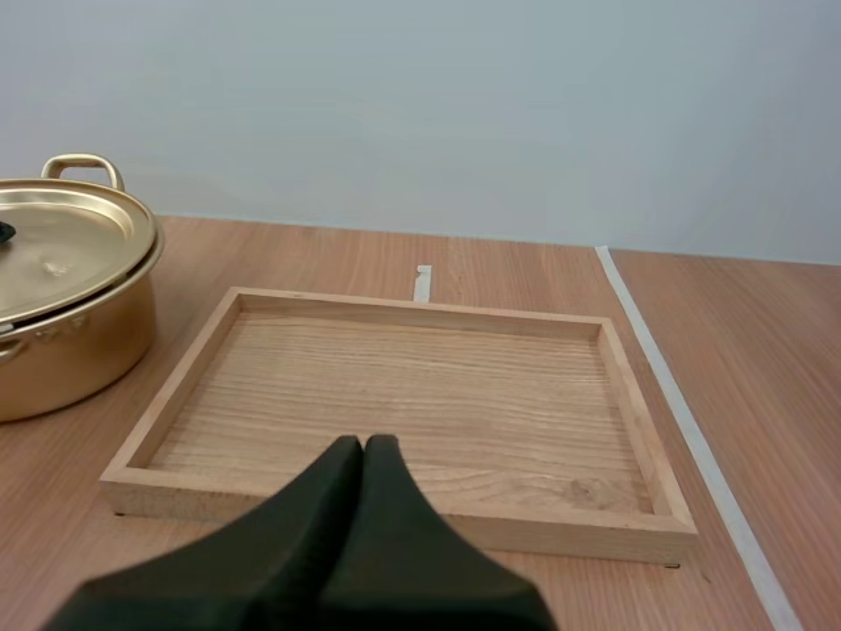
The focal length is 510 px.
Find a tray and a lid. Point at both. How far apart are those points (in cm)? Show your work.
Tray: pixel (515, 410), depth ≈ 29.2 cm
Lid: pixel (83, 230), depth ≈ 30.4 cm
Offset in the image plane ≈ 27.8 cm
Depth offset = 30.4 - 29.2 = 1.2 cm
Total distance = √(offset in the image plane² + depth offset²) = √(27.8² + 1.2²) = 27.8 cm
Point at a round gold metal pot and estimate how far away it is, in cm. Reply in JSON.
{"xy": [66, 354], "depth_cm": 26.0}
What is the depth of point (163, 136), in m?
0.44
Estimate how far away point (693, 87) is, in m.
0.39
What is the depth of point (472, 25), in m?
0.38
